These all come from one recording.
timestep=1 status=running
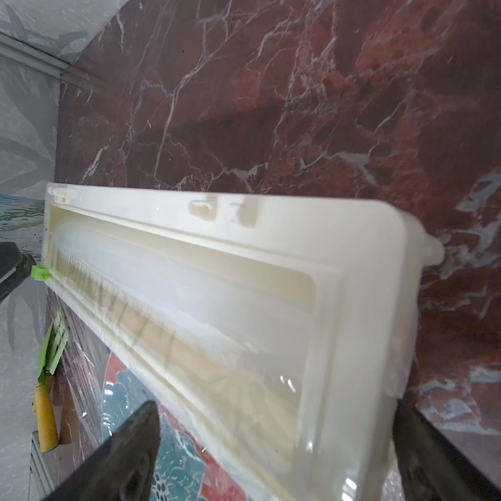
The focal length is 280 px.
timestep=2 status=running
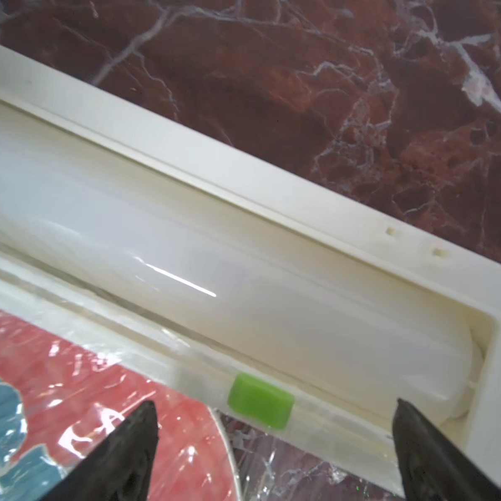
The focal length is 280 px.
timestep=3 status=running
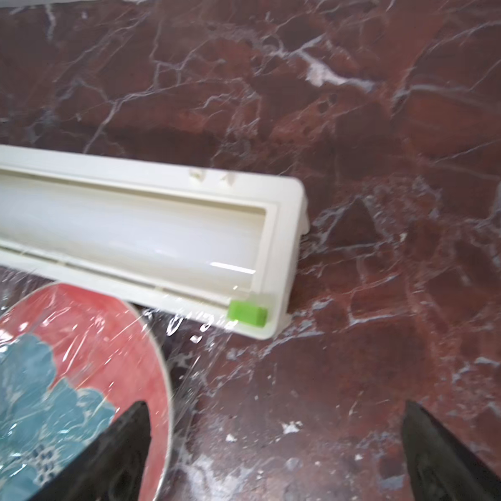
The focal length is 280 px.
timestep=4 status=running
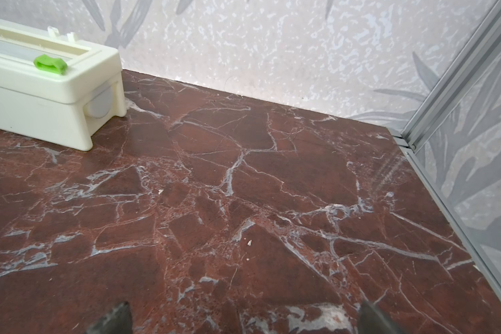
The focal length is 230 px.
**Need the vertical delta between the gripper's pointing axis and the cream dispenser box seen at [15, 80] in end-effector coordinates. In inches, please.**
Up by 2.9 inches

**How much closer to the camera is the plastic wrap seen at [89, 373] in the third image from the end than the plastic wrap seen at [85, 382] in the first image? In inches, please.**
9.8 inches

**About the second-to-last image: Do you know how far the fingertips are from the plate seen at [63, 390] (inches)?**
10.2 inches

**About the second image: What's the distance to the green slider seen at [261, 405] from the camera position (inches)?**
4.0 inches

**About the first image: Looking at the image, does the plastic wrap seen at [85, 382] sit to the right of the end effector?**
No

